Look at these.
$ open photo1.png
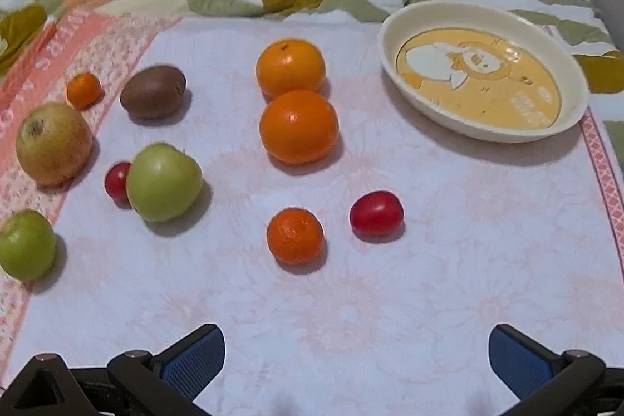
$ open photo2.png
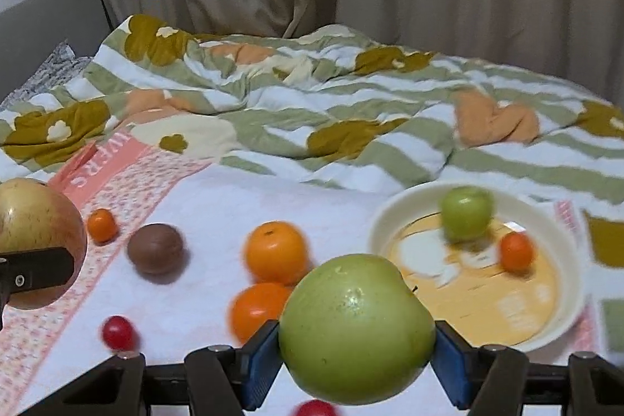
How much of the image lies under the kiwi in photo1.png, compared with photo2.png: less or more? more
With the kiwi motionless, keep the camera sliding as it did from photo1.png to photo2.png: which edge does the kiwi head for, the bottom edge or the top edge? the bottom edge
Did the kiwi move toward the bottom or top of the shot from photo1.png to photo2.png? bottom
